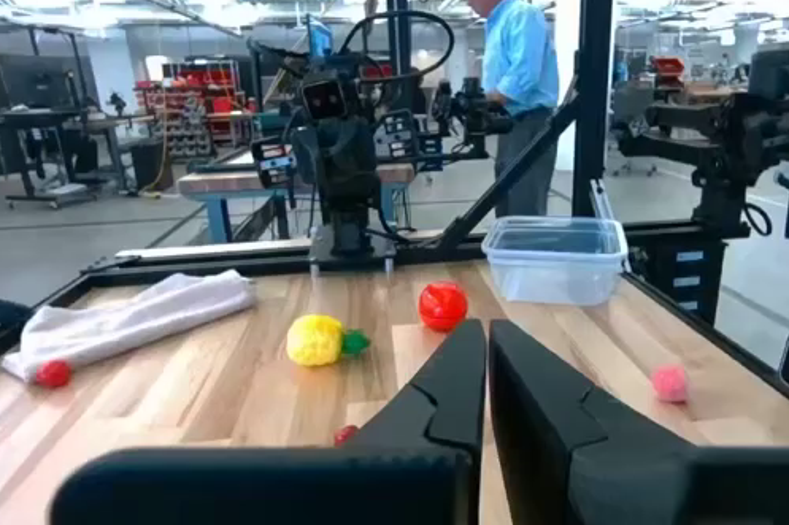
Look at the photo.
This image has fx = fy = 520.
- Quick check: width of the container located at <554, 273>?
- Maybe 15.3 cm.
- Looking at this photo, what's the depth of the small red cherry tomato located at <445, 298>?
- It's about 56.2 cm away.
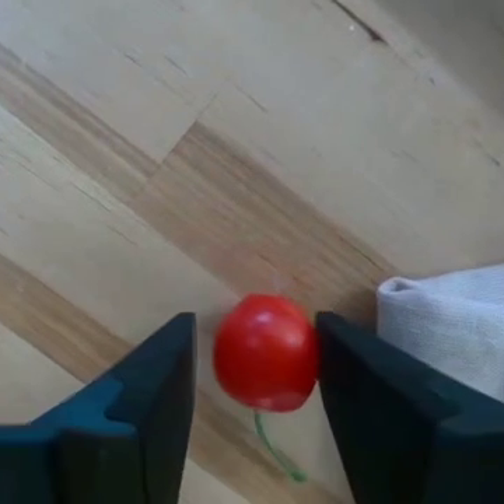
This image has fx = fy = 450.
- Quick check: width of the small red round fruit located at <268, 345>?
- Maybe 2.2 cm.
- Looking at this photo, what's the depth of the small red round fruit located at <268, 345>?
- It's about 9.5 cm away.
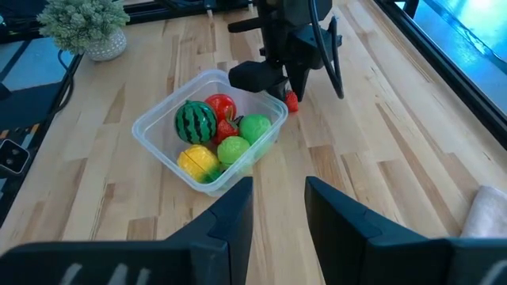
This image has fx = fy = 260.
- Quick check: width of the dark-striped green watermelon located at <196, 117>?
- Maybe 5.9 cm.
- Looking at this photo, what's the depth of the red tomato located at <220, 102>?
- It's about 39.4 cm away.
